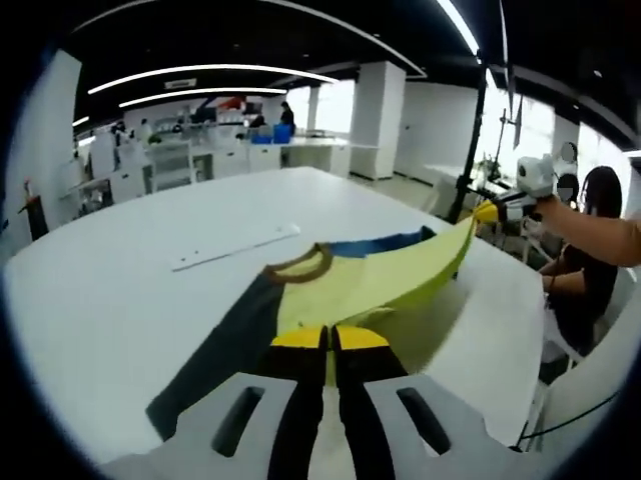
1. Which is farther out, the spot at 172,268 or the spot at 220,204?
The spot at 220,204 is the farther one.
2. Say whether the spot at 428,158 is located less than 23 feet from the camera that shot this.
yes
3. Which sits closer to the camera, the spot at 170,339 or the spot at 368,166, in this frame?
The spot at 170,339, by the look of it.
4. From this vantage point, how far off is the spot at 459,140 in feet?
Around 11.3 feet.
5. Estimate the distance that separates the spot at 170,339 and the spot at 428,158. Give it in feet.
Just about 16.1 feet.
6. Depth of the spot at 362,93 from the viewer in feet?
Estimated at 11.8 feet.
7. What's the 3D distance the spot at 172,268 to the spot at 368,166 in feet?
About 13.7 feet, straight-line.
